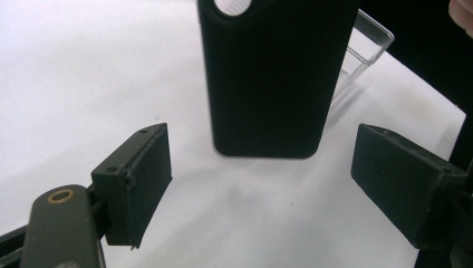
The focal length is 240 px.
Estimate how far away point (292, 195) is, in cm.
21.4
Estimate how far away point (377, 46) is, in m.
0.292
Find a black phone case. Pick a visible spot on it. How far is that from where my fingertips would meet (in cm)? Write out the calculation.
Where the fingertips would meet: at (258, 138), depth ≈ 11.2 cm
Black phone case: at (274, 47), depth ≈ 12.1 cm
Forward = object depth - fingertip depth = 12.1 - 11.2 = 0.9 cm
Right of the fingertips ≈ 0.9 cm
Down from the fingertips ≈ -4.5 cm
Straight-line distance = √(forward² + right² + down²) = √(0.9² + 0.9² + (-4.5)²) = 4.7 cm
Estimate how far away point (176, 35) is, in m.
0.278
